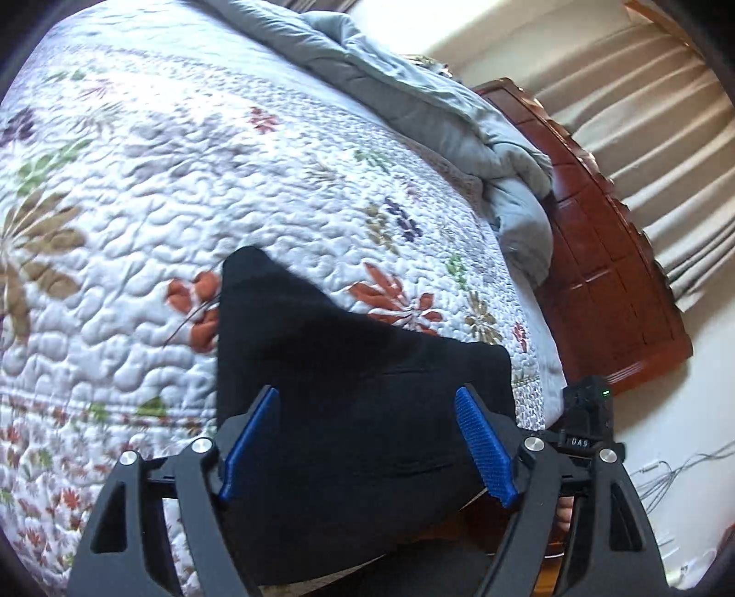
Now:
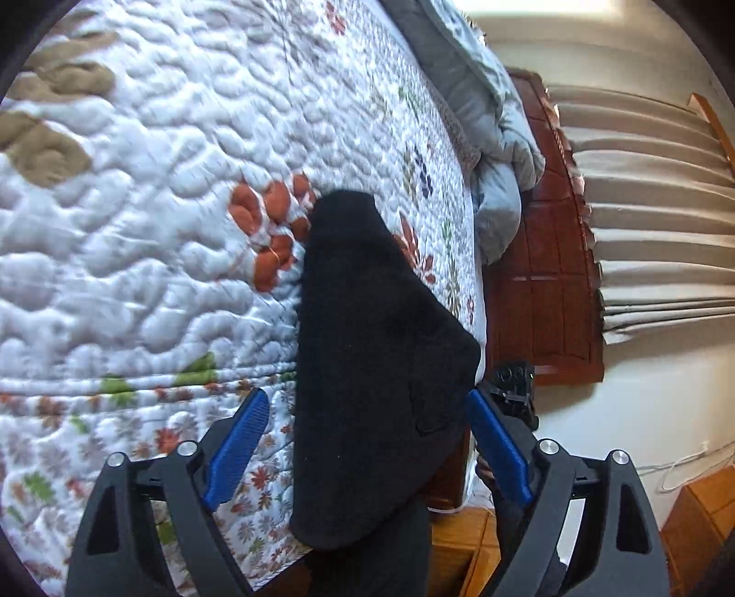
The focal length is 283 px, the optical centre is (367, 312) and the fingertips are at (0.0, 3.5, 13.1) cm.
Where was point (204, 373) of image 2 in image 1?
[157, 409]
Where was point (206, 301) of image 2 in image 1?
[155, 360]
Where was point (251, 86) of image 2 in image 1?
[177, 210]
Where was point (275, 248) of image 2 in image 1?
[209, 319]
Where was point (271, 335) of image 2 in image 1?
[213, 385]
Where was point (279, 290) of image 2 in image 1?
[215, 351]
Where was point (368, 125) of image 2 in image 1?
[306, 198]
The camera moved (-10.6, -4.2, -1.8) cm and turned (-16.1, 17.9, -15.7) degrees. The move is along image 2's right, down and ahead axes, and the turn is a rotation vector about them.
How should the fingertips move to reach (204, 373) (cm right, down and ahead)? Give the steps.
Match in image 1: (157, 409)
Lens distortion: too large to triangulate
Depth ≈ 11.2 cm
Right of the camera ≈ -7.5 cm
Down from the camera ≈ 2.8 cm
Offset = (right, down, depth) - fingertips = (-7.5, 2.8, 11.2) - (0.0, 3.5, 13.1) = (-7.5, -0.7, -1.9) cm
Is that point where the fingertips would close? no
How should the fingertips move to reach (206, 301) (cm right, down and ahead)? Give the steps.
Match in image 1: (155, 360)
Lens distortion: too large to triangulate
Depth ≈ 11.3 cm
Right of the camera ≈ -7.2 cm
Down from the camera ≈ -0.5 cm
Offset = (right, down, depth) - fingertips = (-7.2, -0.5, 11.3) - (0.0, 3.5, 13.1) = (-7.2, -4.0, -1.8) cm
Is that point where the fingertips would close? no
